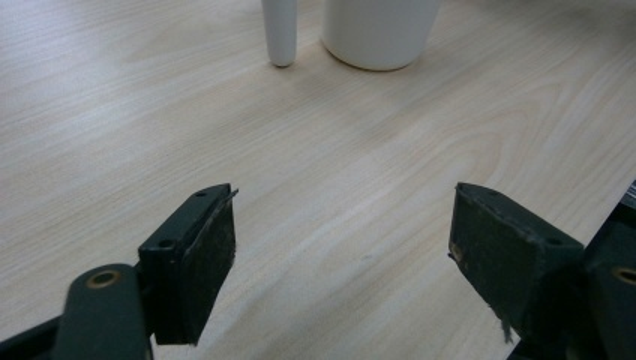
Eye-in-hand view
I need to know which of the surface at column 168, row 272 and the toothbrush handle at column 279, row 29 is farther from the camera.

the toothbrush handle at column 279, row 29

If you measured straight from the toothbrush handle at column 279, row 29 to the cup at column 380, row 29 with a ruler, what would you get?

approx. 2.2 in

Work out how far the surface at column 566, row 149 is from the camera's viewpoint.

approx. 7.1 in

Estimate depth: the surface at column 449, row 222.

approx. 5.8 in

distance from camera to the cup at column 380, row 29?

approx. 7.3 in

